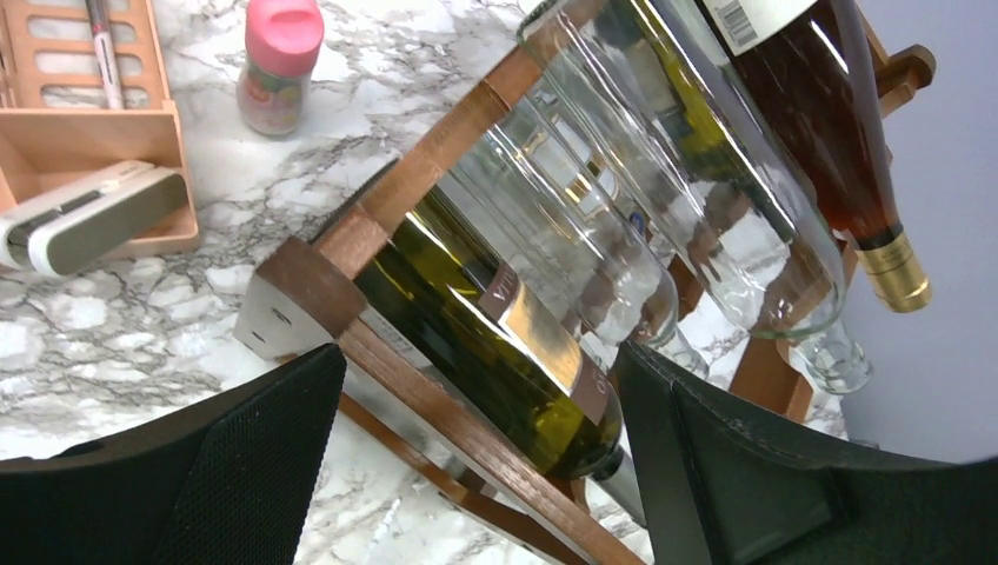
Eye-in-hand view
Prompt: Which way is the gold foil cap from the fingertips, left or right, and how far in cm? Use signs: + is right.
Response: 25.1

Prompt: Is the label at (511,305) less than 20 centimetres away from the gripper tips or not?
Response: Yes.

